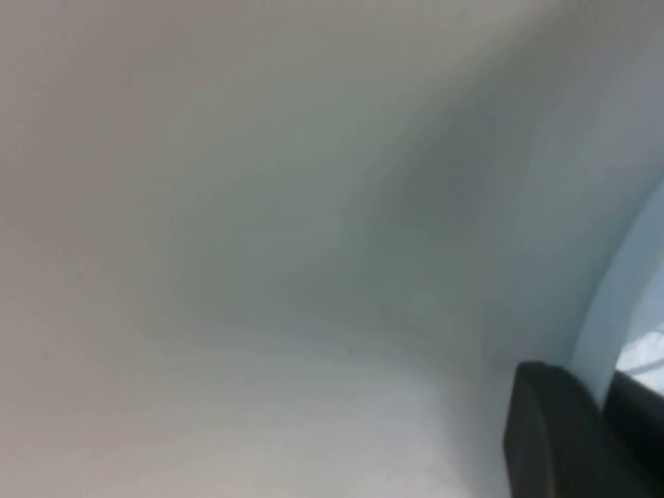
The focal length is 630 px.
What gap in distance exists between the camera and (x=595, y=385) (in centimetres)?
10.7

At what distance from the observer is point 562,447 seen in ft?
0.281

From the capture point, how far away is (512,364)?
0.136 meters

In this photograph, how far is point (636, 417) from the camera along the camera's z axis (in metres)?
0.096

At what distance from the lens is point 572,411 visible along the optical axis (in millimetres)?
94

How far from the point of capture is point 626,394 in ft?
0.331

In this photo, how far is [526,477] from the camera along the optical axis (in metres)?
0.105

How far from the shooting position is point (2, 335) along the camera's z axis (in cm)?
11.9
